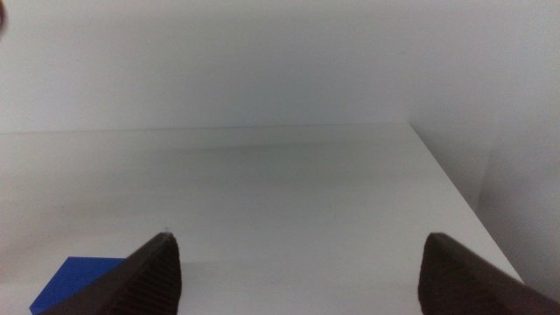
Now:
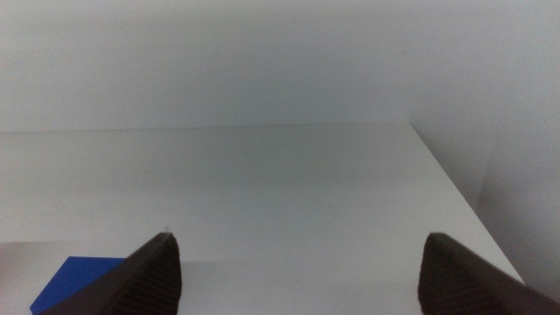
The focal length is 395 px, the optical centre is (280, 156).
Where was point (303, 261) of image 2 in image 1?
[303, 261]
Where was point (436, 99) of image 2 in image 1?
[435, 99]
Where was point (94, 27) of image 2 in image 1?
[93, 27]
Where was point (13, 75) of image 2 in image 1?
[12, 76]
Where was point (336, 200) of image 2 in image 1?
[336, 201]
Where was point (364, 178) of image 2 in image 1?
[364, 178]
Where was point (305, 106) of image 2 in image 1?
[305, 106]
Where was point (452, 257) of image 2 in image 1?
on the gripper
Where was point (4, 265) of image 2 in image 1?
[3, 266]
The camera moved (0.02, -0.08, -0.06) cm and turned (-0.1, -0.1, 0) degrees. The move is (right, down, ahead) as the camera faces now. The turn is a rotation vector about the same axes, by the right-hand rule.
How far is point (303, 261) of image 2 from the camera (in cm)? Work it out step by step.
In image 1: (303, 261)
Lens distortion: small
Without the rotation = (303, 261) rotated by (0.1, 0.1, 0) degrees = (304, 260)
Disparity in x = 304 - 303 = 1 px, too small to triangulate
Estimated depth ≈ 37.8 cm
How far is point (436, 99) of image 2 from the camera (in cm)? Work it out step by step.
In image 1: (435, 99)
Lens distortion: small
Without the rotation = (435, 99) rotated by (0.1, 0.1, 0) degrees = (436, 98)
Disparity in y = 98 - 99 = -1 px, too small to triangulate
Estimated depth ≈ 65.0 cm
